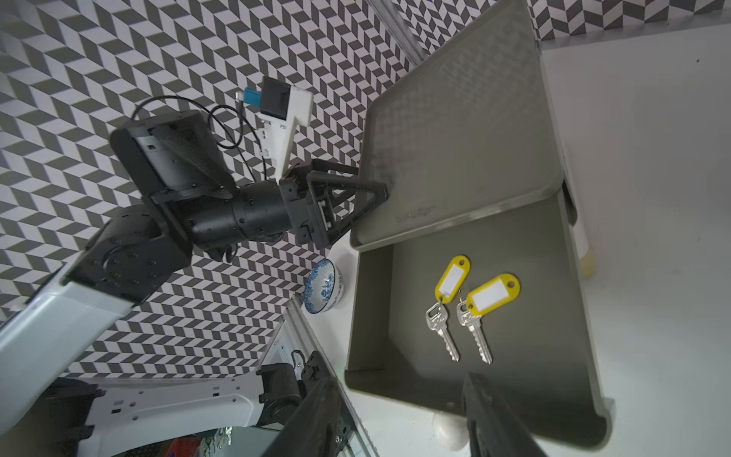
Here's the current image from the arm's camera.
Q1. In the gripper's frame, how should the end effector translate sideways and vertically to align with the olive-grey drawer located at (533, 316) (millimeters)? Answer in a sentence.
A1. The in-plane displacement from the gripper axis to the olive-grey drawer located at (533, 316) amounts to 116 mm to the right and 50 mm down.

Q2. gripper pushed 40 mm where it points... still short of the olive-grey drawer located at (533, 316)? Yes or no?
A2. yes

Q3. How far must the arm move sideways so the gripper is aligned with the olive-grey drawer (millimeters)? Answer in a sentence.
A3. Taken left-right from the claw, the olive-grey drawer is located 116 mm to the right.

